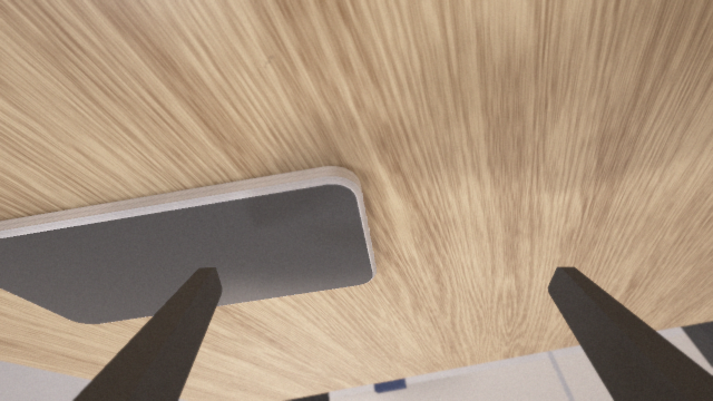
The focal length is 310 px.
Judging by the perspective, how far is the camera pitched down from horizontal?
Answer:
Approx. 42°
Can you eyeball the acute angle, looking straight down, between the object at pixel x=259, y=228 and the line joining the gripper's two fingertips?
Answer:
Approx. 9°
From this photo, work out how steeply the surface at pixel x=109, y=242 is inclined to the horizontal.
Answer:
Approx. 0°
